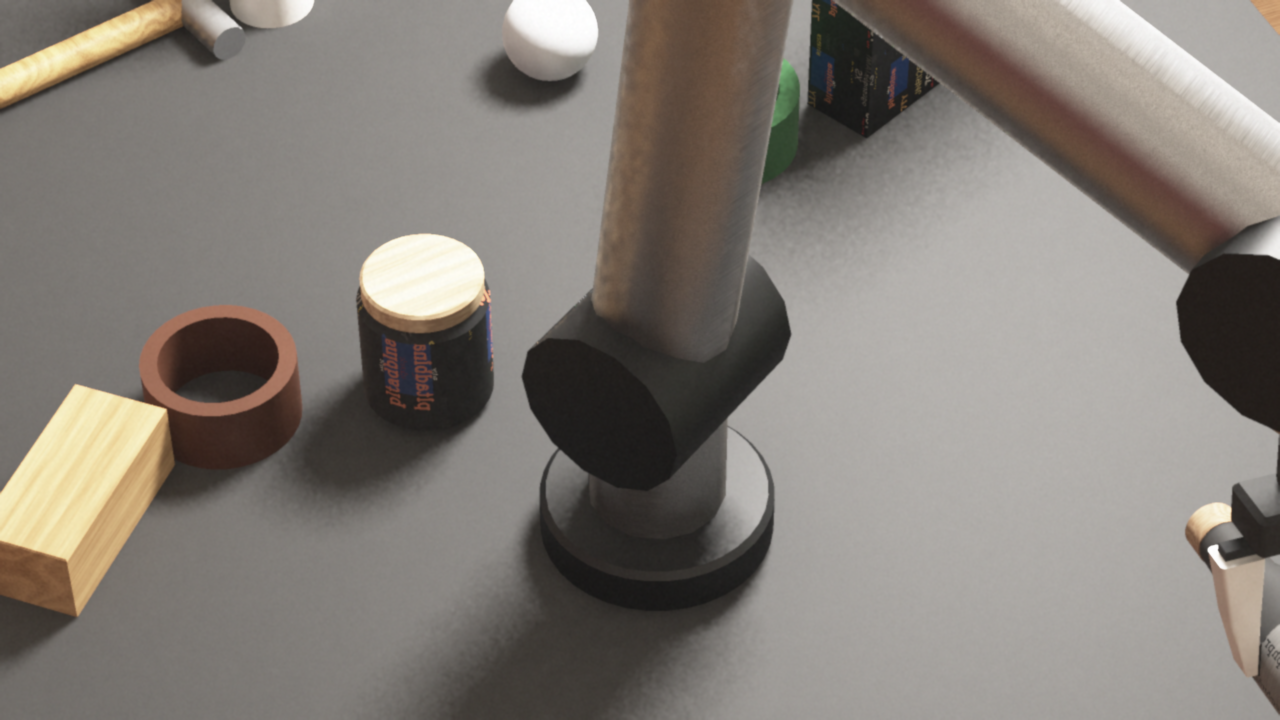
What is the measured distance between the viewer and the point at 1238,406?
1602 mm

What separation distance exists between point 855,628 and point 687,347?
0.23 m

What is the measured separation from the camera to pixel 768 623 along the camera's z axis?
1967 mm

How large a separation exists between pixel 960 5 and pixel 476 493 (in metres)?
0.59

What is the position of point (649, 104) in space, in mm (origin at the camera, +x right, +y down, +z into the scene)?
(5, -133, 1719)

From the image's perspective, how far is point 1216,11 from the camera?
93.45 inches

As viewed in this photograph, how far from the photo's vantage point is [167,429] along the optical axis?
203.3cm

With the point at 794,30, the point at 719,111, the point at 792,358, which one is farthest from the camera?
the point at 794,30

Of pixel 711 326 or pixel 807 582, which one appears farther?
pixel 807 582

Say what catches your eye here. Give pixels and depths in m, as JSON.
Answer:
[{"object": "ball", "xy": [549, 37], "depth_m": 2.273}]

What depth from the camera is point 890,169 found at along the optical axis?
2.25 m

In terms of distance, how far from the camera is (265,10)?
2351mm

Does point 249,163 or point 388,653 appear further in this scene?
point 249,163

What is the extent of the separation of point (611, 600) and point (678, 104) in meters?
0.38

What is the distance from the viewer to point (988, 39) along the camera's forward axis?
5.146 ft

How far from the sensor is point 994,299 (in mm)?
2163

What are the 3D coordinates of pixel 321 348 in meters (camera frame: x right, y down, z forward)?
(-0.206, -0.007, 2.132)

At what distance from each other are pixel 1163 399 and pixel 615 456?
1.319ft
